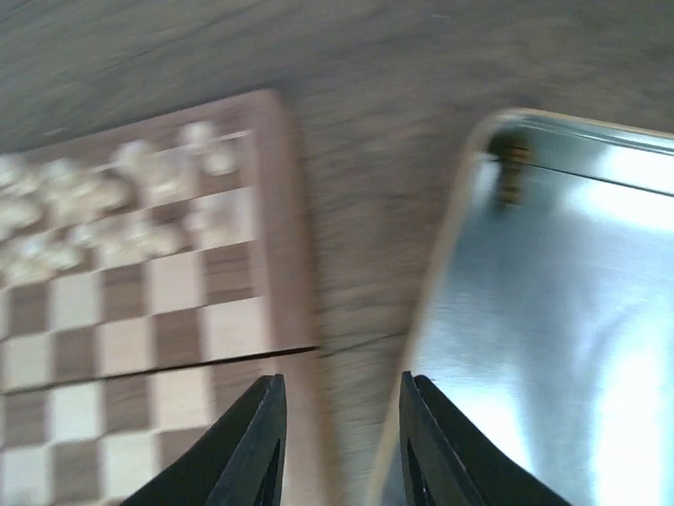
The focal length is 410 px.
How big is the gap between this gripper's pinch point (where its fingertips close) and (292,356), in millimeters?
106

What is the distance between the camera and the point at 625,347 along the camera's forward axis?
7.59 inches

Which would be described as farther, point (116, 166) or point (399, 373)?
point (116, 166)

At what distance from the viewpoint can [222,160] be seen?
0.718 feet

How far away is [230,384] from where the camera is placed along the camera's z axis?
0.20m

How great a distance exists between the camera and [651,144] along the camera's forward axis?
0.17 metres

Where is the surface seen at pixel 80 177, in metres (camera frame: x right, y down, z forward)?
(-0.132, -0.039, 0.211)

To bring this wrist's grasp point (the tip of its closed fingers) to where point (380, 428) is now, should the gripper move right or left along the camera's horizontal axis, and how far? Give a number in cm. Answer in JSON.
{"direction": "right", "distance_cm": 2.2}

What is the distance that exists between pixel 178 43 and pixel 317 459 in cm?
27.3

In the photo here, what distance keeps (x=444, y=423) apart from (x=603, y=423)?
169 mm

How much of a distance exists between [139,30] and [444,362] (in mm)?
298

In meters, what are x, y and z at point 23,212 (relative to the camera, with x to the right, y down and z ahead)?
(-0.180, -0.023, 0.236)

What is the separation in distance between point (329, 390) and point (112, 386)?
113 millimetres

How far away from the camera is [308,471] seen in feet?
0.61

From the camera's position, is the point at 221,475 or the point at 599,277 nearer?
the point at 221,475

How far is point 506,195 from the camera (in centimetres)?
21.3

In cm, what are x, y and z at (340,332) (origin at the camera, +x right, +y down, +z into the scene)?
(0.3, 4.3, 22.1)

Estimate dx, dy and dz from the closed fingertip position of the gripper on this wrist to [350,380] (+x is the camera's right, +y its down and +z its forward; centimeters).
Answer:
(0.6, 3.2, 12.0)

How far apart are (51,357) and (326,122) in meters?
0.20

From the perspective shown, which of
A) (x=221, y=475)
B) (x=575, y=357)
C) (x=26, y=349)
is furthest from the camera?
(x=26, y=349)

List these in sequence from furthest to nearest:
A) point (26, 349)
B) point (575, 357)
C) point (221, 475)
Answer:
1. point (26, 349)
2. point (575, 357)
3. point (221, 475)

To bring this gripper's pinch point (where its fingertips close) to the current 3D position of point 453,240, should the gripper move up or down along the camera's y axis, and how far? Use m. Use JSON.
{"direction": "up", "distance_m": 0.041}

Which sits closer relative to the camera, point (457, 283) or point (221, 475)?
point (221, 475)

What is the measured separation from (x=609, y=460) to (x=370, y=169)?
184 mm

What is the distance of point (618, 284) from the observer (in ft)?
0.65

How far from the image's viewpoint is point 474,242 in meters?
0.21

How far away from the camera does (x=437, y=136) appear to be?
0.758 feet
